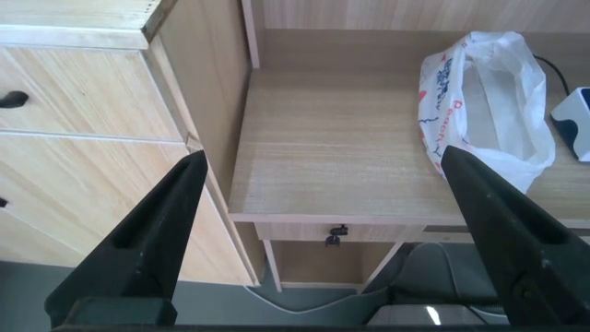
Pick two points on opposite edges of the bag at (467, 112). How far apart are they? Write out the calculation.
True size ≈ 19.6 cm
Edges: (418, 112), (544, 112)
Size in pixels = 544 − 418 = 126 px
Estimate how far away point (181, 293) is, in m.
1.065
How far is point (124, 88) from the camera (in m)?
0.310
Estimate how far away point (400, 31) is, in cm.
70.1
